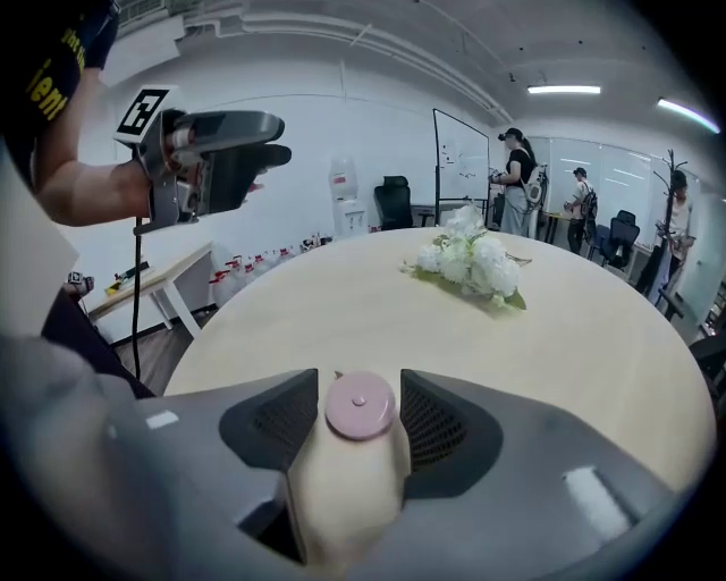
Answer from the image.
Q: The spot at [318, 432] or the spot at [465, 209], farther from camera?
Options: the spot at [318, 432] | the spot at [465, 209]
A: the spot at [465, 209]
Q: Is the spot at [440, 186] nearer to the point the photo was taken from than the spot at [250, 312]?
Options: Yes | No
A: No
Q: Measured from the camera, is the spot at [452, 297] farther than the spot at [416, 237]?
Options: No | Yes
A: No
